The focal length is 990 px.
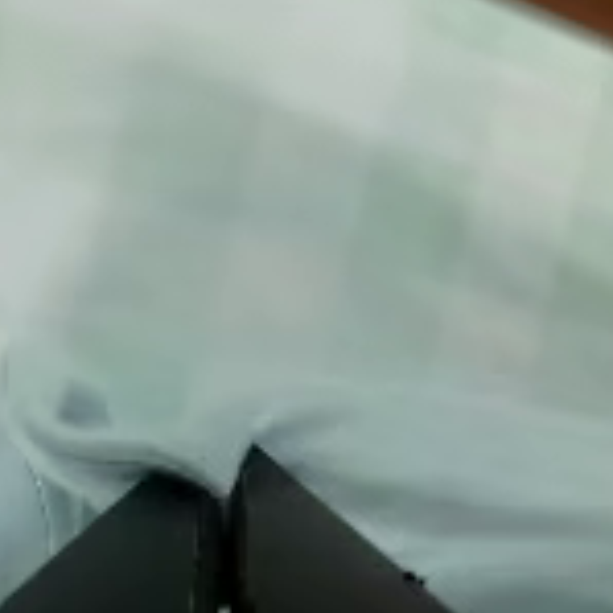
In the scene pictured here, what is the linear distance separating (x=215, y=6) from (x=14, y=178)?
0.253 feet

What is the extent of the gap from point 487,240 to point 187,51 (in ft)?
0.377

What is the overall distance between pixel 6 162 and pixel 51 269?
31 millimetres

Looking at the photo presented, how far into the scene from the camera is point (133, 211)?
275 mm

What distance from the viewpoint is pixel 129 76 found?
273 mm

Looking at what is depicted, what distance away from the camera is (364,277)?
12.02 inches

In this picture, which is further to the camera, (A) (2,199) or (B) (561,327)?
(B) (561,327)

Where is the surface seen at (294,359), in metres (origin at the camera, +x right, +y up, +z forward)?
(-0.004, -0.016, 0.294)

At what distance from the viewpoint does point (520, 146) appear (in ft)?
1.089

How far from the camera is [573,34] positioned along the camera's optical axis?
13.37 inches

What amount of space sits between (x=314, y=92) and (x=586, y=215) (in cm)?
10.8

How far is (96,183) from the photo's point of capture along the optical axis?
0.888 ft

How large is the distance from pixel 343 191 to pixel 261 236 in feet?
0.102

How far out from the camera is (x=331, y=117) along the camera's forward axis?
30.1 cm

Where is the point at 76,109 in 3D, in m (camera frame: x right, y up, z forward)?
(-0.063, 0.054, 0.267)

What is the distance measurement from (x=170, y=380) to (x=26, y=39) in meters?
0.101

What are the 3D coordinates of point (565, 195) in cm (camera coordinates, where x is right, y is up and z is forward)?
(8.7, 3.7, 34.0)

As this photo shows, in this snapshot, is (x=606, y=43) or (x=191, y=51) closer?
(x=191, y=51)

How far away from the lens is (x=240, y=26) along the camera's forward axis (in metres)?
0.287

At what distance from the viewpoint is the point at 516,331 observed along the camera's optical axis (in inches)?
12.95

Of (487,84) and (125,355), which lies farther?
(487,84)
